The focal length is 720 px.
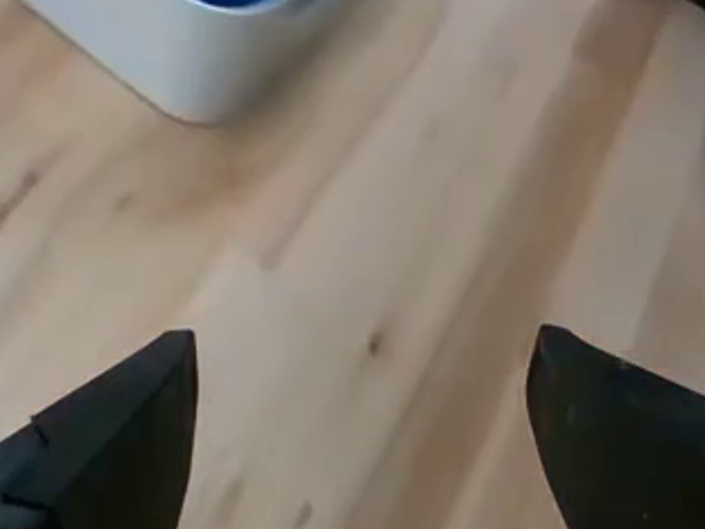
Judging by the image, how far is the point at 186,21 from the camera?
0.252m

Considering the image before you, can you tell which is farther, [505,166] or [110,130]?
[505,166]

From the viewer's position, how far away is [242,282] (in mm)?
293

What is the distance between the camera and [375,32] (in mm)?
374

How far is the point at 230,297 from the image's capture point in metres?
0.288

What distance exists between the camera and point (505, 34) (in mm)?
403

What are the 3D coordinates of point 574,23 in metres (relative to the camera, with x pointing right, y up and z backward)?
(0.127, 0.140, -0.424)

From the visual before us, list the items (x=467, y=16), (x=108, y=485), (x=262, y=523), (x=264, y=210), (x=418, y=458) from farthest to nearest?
1. (x=467, y=16)
2. (x=264, y=210)
3. (x=418, y=458)
4. (x=262, y=523)
5. (x=108, y=485)

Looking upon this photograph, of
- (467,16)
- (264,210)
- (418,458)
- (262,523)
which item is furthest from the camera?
(467,16)

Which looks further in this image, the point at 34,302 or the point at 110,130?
the point at 110,130

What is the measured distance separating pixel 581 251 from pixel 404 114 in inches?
4.19

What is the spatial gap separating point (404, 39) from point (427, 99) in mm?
39

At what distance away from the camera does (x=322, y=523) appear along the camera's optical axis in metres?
0.263

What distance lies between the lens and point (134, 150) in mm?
302

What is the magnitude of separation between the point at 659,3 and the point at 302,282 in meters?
0.310

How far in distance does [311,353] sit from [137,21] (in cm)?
14.6

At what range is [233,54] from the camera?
27.1 centimetres

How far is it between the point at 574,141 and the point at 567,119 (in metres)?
0.014

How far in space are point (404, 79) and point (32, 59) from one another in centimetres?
17.8

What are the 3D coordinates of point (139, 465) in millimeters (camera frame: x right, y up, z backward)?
(-23, -22, -77)

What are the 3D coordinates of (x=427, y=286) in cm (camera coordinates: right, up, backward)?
(3.2, -1.0, -31.9)

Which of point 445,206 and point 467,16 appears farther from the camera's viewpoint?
point 467,16

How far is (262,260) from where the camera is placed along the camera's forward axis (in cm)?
29.9
